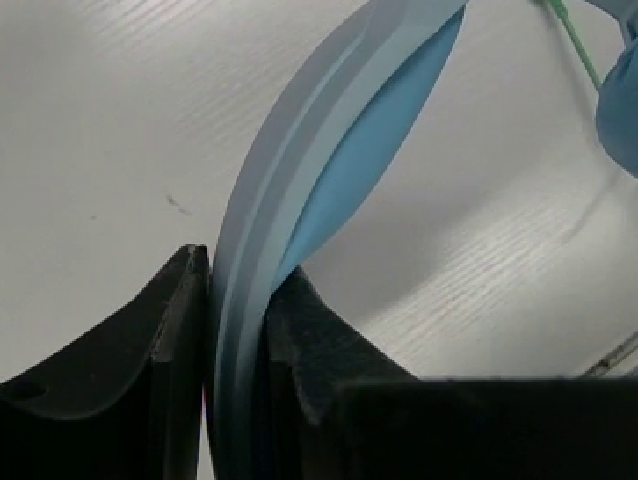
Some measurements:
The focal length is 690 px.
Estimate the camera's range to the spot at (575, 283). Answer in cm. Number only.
36.7
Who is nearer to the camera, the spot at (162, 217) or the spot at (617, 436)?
spot at (617, 436)
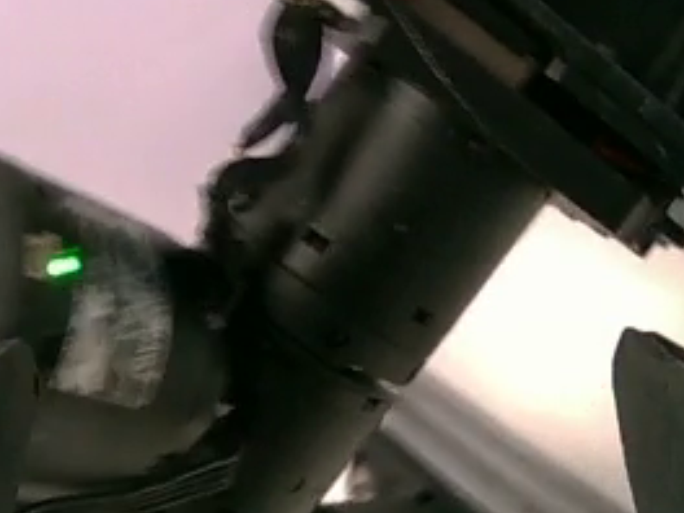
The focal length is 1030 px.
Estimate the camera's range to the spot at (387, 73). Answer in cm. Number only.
20.3
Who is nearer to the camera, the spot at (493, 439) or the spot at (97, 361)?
spot at (97, 361)
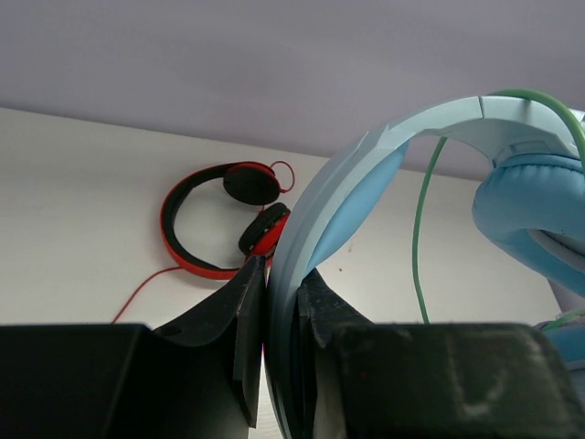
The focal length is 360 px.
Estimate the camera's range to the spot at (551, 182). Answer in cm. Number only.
13.7
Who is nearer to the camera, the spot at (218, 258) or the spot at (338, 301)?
spot at (338, 301)
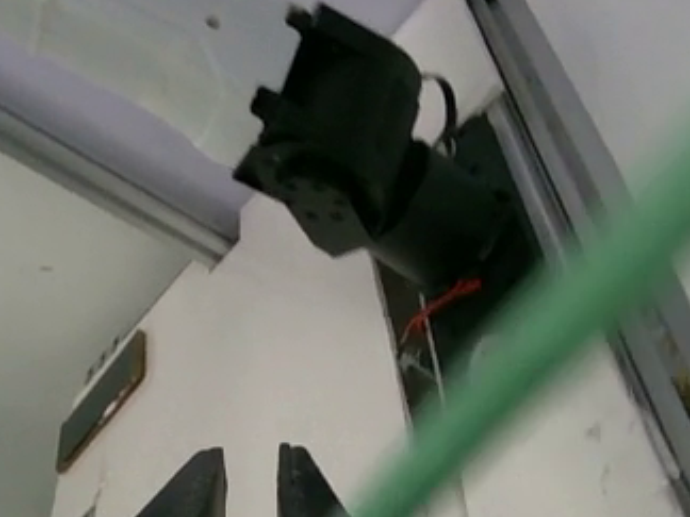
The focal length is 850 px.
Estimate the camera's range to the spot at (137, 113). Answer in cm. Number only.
69.9
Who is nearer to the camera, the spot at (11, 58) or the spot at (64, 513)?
spot at (11, 58)
